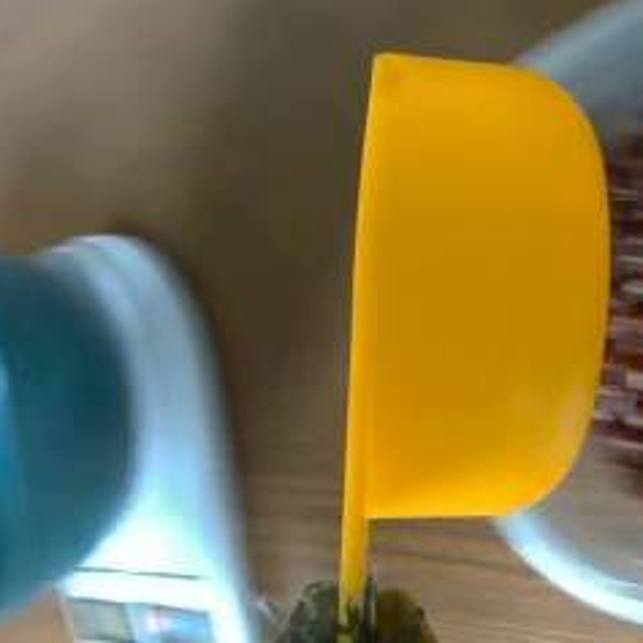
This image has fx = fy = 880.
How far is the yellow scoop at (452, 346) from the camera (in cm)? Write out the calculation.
Real span ≈ 3.0 cm
Endpoints: (352, 340), (601, 355)
Span in the image = √((601 - 352)² + (355 - 340)²) = 249 px
Distance from the camera = focal length · real span / span in the image = 880 · 3.0 / 249 = 10.6 cm
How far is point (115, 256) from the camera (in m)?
0.403
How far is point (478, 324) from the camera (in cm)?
10.1
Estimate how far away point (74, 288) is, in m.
0.383
